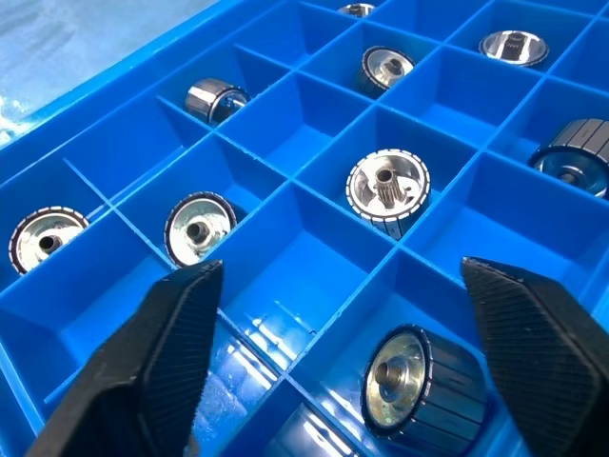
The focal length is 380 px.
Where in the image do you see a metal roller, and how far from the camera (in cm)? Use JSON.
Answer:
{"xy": [419, 385], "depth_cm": 11.2}

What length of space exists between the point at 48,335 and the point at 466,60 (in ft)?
0.770

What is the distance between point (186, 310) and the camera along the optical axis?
0.248 feet

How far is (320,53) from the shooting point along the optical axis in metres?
0.203

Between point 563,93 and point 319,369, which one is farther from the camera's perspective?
point 563,93

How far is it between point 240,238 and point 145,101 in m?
0.099

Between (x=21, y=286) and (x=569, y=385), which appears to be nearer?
(x=569, y=385)

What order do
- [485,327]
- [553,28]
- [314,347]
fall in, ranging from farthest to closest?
[553,28] > [314,347] > [485,327]

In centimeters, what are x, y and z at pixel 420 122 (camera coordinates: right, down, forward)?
(5.5, -4.7, 16.9)

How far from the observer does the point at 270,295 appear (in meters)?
0.167

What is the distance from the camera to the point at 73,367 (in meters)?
0.152

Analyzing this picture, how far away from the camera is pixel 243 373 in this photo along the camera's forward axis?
149mm

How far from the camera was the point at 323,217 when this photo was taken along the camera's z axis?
16.2cm

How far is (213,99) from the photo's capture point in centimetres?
20.3

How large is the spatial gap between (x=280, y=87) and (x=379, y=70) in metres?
0.056

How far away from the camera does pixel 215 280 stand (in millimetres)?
94

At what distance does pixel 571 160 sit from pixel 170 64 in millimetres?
194

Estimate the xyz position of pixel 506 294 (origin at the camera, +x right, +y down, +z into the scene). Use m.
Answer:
(0.046, 0.015, 0.082)
